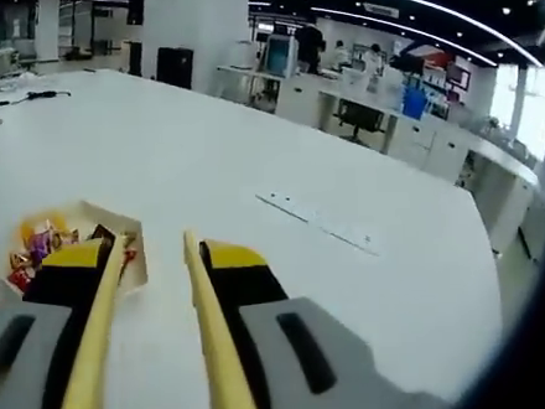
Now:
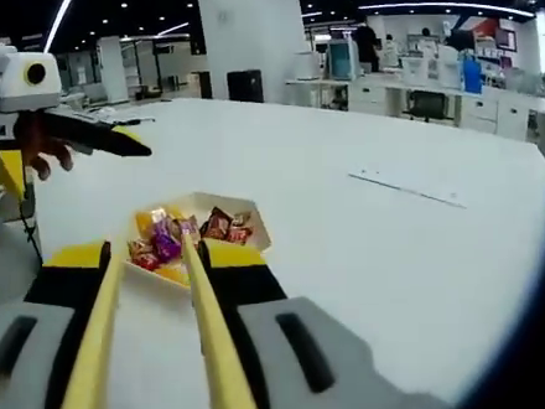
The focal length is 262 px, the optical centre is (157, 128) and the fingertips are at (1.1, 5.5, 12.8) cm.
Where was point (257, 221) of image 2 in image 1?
[139, 246]
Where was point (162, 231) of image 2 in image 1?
[42, 247]
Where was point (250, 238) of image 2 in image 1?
[131, 264]
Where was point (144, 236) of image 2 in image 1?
[27, 249]
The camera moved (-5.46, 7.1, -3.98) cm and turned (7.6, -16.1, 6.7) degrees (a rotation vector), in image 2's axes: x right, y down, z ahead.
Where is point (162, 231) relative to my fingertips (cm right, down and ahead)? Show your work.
Match in image 1: (42, 247)
Lens distortion: too large to triangulate
Depth ≈ 34.3 cm
Right of the camera ≈ 0.8 cm
Down from the camera ≈ 14.3 cm
Offset = (right, down, depth) − fingertips = (0.8, 14.3, 34.3) − (1.1, 5.5, 12.8) = (-0.3, 8.8, 21.5) cm
Between the fingers? no
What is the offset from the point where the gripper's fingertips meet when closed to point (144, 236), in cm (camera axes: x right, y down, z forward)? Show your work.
Match in image 1: (27, 249)
Lens distortion: too large to triangulate
Depth ≈ 36.6 cm
Right of the camera ≈ -1.9 cm
Down from the camera ≈ 16.1 cm
Offset = (right, down, depth) − fingertips = (-1.9, 16.1, 36.6) − (1.1, 5.5, 12.8) = (-3.0, 10.6, 23.8) cm
Between the fingers? no
